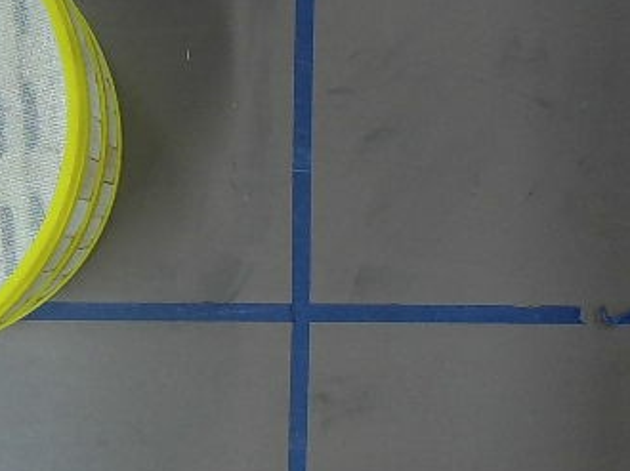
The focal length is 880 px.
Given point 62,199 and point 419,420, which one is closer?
point 62,199

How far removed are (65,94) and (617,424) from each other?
34.6 cm

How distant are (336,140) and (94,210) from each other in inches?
5.49

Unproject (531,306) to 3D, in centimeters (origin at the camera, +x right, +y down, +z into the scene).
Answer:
(11.8, 3.9, 49.0)

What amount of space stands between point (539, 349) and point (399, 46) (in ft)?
0.595

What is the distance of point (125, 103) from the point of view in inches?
18.26

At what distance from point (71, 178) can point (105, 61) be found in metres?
0.141

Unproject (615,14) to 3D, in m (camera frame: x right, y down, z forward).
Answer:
(0.160, -0.118, 0.489)

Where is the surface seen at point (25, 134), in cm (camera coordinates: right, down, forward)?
(-12.5, -4.4, 37.4)

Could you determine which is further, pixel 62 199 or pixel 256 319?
pixel 256 319

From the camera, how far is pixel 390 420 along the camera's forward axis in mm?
484

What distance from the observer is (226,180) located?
471 millimetres

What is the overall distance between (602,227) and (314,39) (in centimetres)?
18.7

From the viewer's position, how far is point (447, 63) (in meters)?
0.481

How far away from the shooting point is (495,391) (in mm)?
489

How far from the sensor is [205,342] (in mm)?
472

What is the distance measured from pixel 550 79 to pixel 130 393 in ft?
0.927

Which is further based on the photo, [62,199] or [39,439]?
[39,439]

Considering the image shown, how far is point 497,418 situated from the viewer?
0.490 m

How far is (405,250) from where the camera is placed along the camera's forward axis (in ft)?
1.581

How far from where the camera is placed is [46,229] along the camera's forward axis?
0.339m
